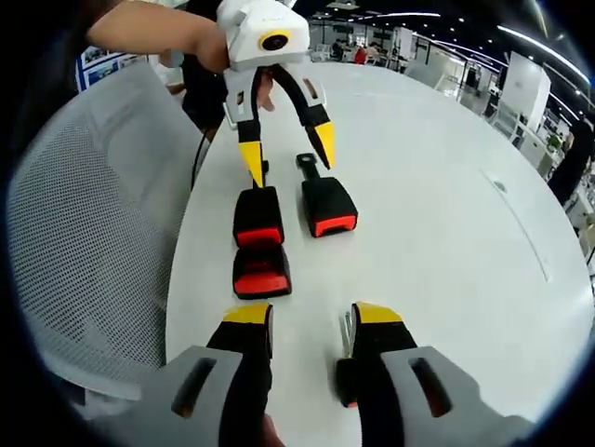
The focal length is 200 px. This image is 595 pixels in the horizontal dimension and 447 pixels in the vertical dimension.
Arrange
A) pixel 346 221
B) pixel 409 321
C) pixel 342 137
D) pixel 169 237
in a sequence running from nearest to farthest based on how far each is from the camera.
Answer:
pixel 409 321 → pixel 346 221 → pixel 169 237 → pixel 342 137

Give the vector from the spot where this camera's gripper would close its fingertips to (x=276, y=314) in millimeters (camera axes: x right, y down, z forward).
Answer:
(-29, 20, 37)

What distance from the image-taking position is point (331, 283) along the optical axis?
181 millimetres

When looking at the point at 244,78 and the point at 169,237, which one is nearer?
the point at 244,78

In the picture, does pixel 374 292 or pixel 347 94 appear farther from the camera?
pixel 347 94

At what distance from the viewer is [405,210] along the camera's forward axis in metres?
0.24

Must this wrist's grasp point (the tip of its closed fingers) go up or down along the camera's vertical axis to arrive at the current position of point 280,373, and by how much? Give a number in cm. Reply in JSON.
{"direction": "down", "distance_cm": 6.4}

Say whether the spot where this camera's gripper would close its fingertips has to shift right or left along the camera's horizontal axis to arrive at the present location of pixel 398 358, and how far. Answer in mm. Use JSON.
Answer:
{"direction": "right", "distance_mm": 31}

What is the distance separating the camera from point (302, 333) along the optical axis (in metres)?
0.15

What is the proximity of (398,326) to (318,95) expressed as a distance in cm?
20.6

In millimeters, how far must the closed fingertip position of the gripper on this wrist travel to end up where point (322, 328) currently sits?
43

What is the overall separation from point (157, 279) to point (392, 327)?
0.26m

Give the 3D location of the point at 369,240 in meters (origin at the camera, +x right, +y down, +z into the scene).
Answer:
(0.072, 0.020, 0.210)

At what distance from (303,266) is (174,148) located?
11.57 inches

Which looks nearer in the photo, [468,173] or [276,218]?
[276,218]

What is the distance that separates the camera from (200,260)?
0.20 metres

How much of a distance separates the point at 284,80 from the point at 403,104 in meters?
0.56

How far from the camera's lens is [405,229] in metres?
0.22

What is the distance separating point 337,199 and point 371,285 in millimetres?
96

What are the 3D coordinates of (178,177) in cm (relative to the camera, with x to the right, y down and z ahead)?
(-21.4, -7.7, 28.0)

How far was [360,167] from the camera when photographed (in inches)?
11.57

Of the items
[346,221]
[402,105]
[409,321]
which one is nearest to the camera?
[409,321]

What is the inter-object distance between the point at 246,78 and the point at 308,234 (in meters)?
0.18

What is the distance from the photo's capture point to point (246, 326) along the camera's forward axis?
82 millimetres

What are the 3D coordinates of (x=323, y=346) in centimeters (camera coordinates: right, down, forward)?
(1.5, 10.6, 14.4)

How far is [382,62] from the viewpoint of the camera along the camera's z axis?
3039 mm

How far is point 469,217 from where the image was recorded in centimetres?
22.9
